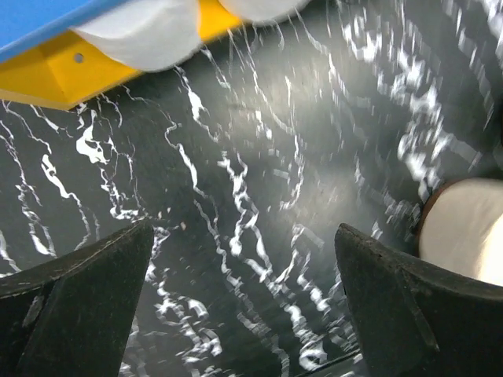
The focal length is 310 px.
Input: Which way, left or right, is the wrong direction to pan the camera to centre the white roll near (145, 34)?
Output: right
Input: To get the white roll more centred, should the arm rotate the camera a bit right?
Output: no
